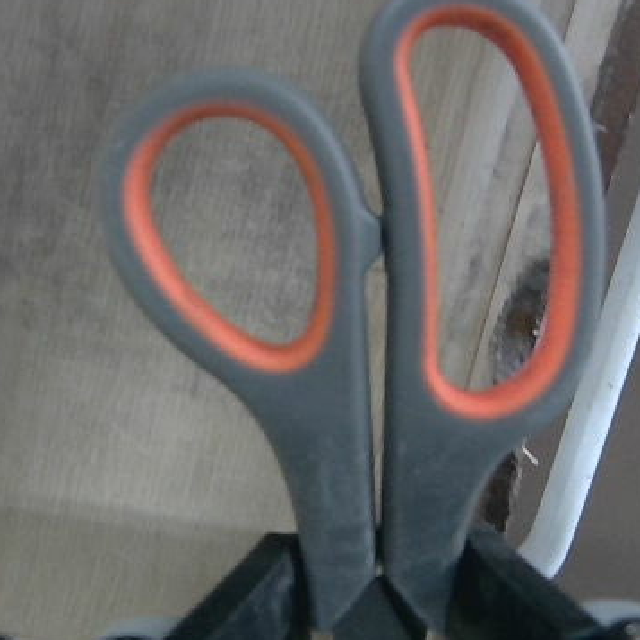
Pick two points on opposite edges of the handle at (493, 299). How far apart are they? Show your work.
True size ≈ 3.7 cm
Opposite edges: (388, 304), (599, 294)
Size in the image = sqrt((599 - 388)^2 + (304 - 294)^2) = 211 px
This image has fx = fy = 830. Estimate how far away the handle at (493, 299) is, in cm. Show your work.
Distance from the camera = focal length * true size / size in the image = 830 * 3.7 / 211 = 14.6 cm
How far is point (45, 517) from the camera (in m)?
0.273
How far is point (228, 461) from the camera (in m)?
0.276
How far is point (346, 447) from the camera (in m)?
0.135
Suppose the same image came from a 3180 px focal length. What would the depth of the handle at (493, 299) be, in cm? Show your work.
Distance from the camera = focal length * true size / size in the image = 3180 * 3.7 / 211 = 55.8 cm
